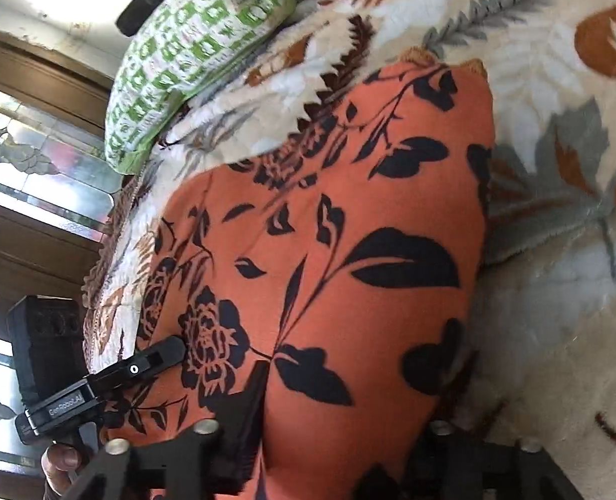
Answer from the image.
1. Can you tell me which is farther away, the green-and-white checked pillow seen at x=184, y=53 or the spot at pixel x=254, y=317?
The green-and-white checked pillow seen at x=184, y=53 is further.
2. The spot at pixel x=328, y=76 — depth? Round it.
Maybe 27 centimetres.
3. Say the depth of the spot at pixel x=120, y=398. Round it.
It's about 18 centimetres away.
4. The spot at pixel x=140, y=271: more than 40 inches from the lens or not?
No.
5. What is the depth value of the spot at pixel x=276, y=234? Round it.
It's 15 centimetres away.
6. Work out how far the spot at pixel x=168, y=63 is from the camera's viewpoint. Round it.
Depth: 40 centimetres.
